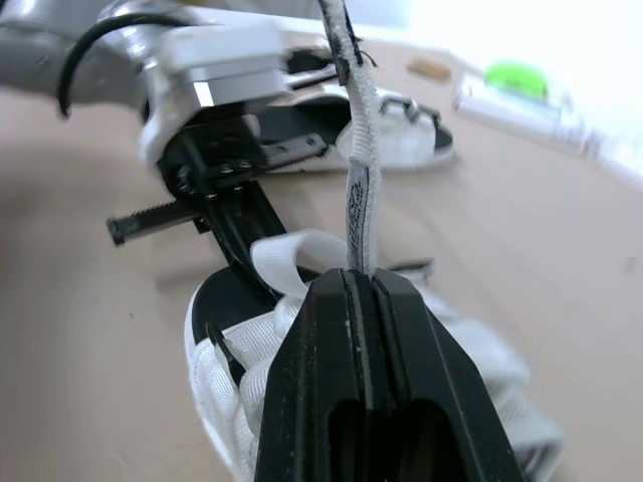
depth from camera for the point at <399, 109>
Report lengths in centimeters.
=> 33
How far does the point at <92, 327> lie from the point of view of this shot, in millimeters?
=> 188
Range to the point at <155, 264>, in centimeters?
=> 23
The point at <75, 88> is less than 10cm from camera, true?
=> No
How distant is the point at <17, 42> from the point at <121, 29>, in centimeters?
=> 5
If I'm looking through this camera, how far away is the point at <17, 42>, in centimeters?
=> 19
